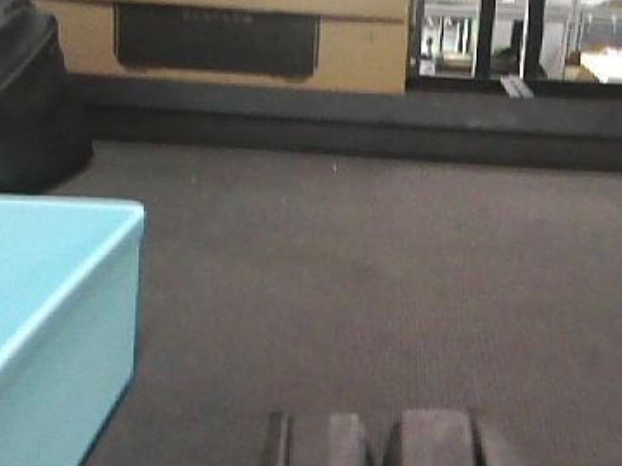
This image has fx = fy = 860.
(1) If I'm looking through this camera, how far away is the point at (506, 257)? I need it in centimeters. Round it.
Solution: 72 cm
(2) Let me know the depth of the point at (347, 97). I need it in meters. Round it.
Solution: 1.05 m
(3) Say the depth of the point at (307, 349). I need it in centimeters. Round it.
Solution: 55 cm
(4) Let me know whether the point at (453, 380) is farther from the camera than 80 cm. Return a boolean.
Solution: False
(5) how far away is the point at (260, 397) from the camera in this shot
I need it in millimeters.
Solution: 487 mm
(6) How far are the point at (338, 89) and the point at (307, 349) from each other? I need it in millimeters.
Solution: 564 mm
